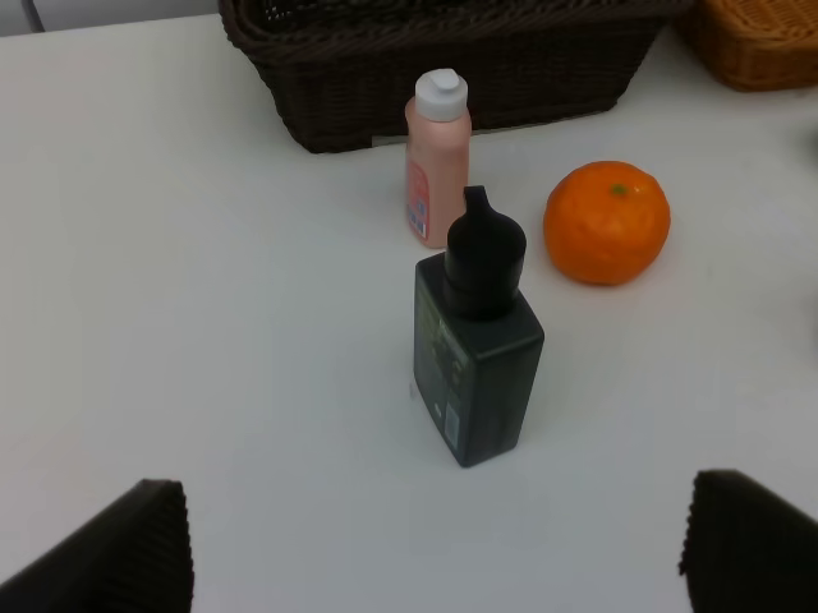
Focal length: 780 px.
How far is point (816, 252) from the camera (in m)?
0.474
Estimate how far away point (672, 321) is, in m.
0.441
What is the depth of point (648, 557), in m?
0.362
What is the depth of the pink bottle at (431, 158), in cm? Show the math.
Real size ≈ 3.5 cm
Opposite edges: (407, 159), (469, 158)
Apparent size = √((469 - 407)² + (159 - 158)²) = 62 px
Depth = focal length × real size / apparent size = 780 × 3.5 / 62 = 44.0 cm
